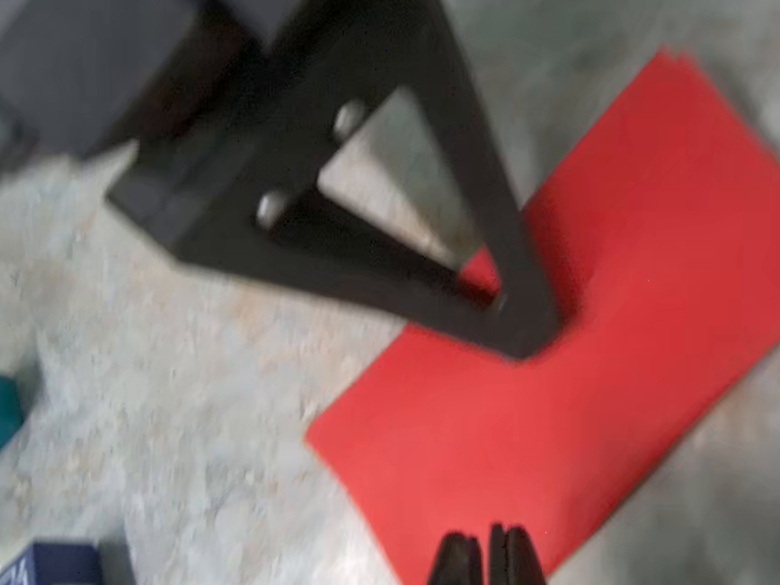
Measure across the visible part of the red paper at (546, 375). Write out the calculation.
Real size ≈ 11.8 cm
Edge pixels: (382, 546), (766, 149)
Apparent size = √((766 - 382)² + (546 - 149)²) = 552 px
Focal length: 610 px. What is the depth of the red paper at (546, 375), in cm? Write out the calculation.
Distance from the camera = focal length · real size / apparent size = 610 · 11.8 / 552 = 13.0 cm
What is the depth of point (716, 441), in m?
0.117
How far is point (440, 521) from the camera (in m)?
0.132
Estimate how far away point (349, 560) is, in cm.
13.9
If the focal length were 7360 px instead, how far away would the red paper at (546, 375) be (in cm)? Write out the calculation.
Distance from the camera = focal length · real size / apparent size = 7360 · 11.8 / 552 = 157.3 cm
